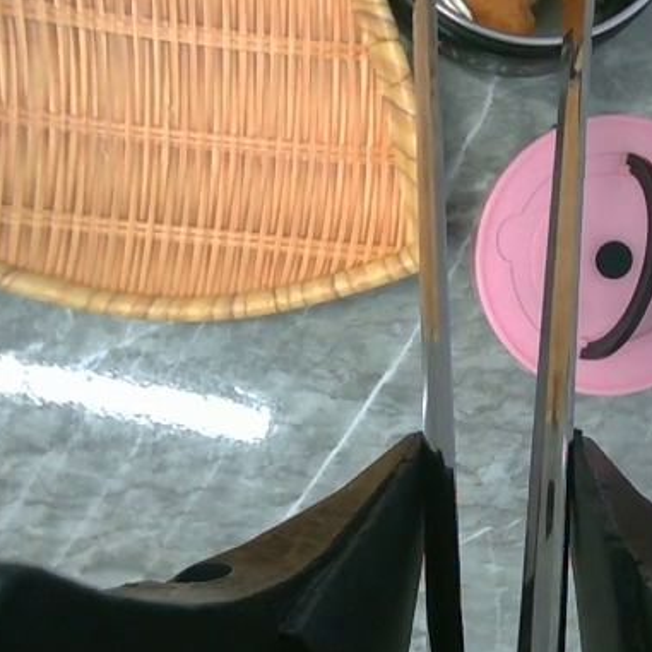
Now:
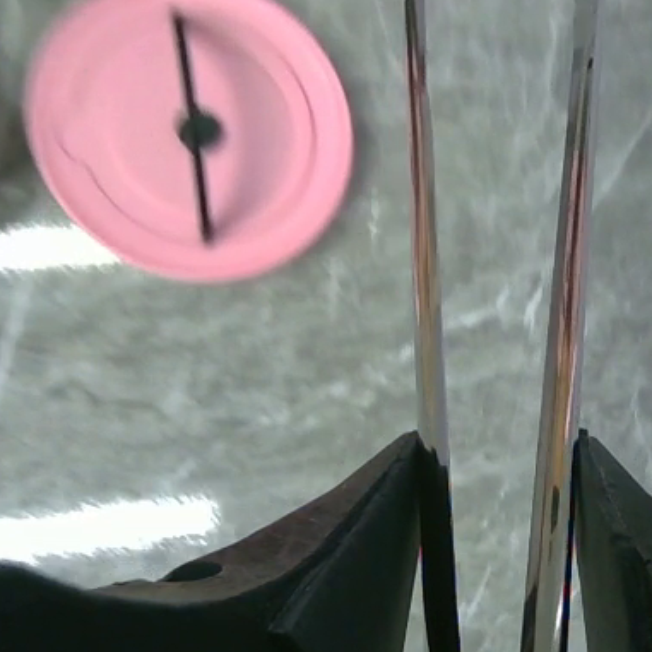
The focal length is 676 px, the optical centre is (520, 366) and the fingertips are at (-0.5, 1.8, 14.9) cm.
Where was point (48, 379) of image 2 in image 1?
[399, 427]
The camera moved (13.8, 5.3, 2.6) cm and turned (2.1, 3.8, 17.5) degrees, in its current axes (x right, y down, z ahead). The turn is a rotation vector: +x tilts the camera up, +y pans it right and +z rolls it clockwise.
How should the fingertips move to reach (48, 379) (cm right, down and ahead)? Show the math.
Same point in image 1: (399, 427)
Lens distortion: small
With the camera's turn undone = (399, 427) rotated by (-2.1, -3.8, -17.5) degrees = (380, 494)
Disparity in x = 380 − 48 = 332 px
Pixels from centre = 380 − 520 = -140 px
Depth = (focal length × move right − pixels from centre × move ahead) / disparity = (676 × 13.8 − (-140) × 2.6) / 332 = (9328.8 − (-364)) / 332 = 9692.8 / 332 = 29.2 cm
Right of the camera ≈ -20.7 cm
Down from the camera ≈ 0.6 cm
From the fingertips = (right, down, depth) − fingertips = (-20.7, 0.6, 29.2) − (-0.5, 1.8, 14.9) = (-20.2, -1.2, 14.3) cm
Would closing now pinch that exact spot? no
